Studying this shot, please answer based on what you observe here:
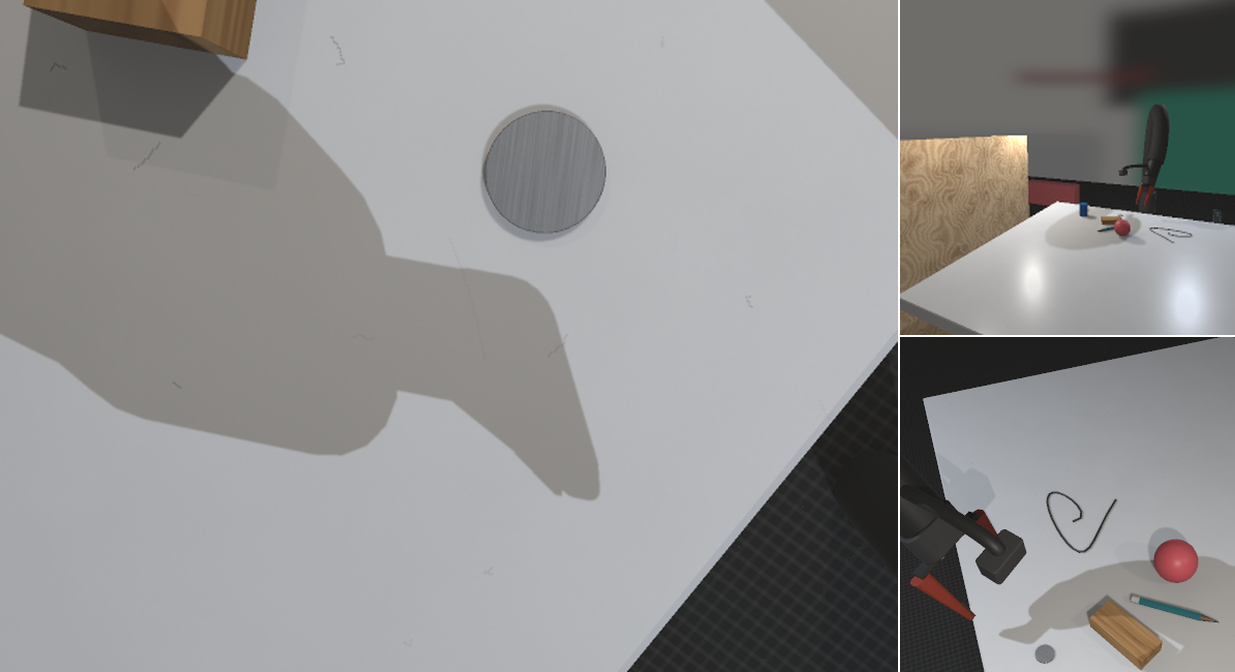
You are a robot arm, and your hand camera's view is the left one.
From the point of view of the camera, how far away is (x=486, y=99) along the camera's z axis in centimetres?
16.9

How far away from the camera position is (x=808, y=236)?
6.25 inches

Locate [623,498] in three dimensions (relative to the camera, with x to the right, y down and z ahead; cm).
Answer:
(3.4, 3.2, 17.1)

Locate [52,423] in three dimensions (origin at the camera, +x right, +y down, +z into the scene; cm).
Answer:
(-8.7, 1.9, 19.5)

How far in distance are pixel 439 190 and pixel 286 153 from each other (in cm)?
3.3

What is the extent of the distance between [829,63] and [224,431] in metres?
0.139

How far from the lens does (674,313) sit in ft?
0.542

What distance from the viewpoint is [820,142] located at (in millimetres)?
157

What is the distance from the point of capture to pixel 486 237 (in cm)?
17.1

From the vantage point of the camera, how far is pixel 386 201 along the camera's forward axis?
17.5cm

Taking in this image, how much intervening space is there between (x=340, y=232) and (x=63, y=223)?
62 millimetres

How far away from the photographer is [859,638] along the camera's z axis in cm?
100.6

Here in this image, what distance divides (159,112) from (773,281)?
12.8 centimetres

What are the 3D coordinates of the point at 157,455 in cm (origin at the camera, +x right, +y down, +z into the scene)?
(-6.3, 2.6, 19.1)

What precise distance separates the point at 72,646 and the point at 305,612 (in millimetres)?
57

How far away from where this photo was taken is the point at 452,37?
16.9 centimetres

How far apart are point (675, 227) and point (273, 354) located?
0.280 feet

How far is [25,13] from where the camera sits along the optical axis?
18.7 cm
